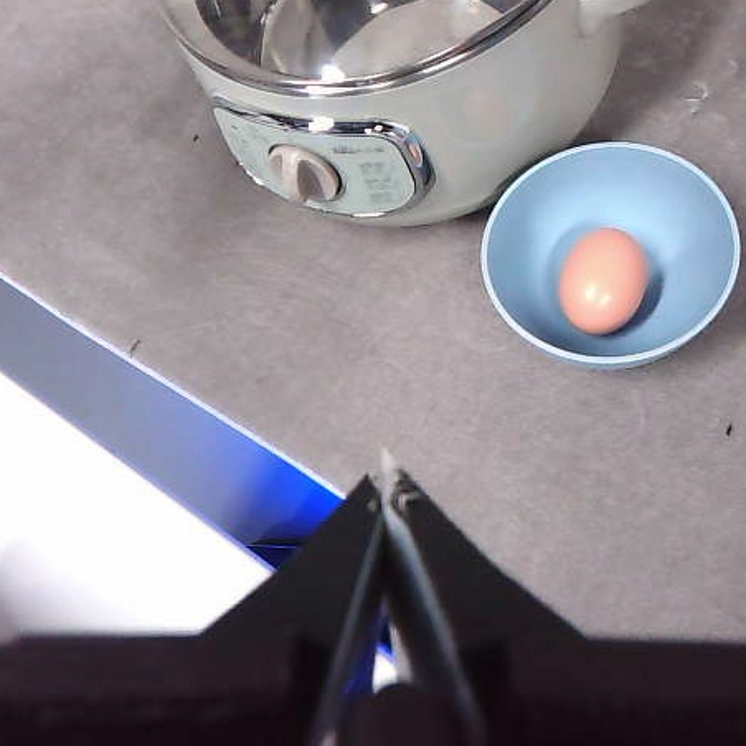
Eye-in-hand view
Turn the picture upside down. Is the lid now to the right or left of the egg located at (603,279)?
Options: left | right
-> right
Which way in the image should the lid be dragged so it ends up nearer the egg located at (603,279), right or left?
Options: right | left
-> right
